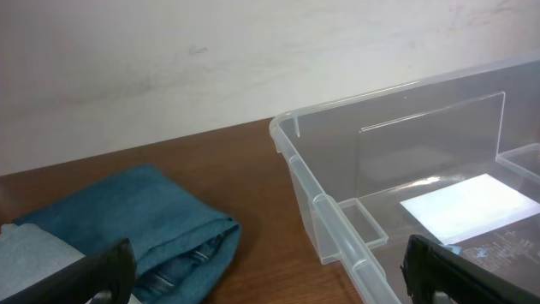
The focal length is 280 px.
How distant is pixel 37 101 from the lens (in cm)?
54.9

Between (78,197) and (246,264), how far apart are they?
0.24 m

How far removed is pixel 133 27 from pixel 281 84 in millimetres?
301

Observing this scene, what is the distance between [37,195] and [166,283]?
1.340 ft

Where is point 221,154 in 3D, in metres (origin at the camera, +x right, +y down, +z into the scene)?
(-0.090, 0.005, 0.517)

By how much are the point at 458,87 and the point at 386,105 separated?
8.8 centimetres

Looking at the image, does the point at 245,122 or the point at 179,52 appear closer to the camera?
the point at 179,52

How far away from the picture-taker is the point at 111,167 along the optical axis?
55.1 cm

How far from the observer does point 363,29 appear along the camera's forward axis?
56.5 cm

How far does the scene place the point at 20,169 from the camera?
611mm

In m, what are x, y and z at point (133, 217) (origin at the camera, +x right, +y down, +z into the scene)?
(-0.153, 0.073, 0.310)

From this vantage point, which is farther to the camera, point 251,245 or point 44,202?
point 44,202

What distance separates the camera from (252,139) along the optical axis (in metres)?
0.55

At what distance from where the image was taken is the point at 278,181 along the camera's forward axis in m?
0.41

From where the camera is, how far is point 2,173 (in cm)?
61.0

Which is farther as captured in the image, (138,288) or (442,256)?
(138,288)

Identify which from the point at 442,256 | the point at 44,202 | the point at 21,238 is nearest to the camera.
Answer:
the point at 442,256

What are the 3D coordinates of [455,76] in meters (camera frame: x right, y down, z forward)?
(0.200, -0.081, 0.295)

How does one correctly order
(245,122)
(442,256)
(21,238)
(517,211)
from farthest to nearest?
(245,122), (517,211), (21,238), (442,256)

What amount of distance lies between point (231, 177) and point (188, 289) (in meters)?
0.21

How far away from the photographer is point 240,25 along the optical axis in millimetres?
533

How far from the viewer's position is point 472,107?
0.32m

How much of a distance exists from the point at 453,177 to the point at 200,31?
0.48 metres
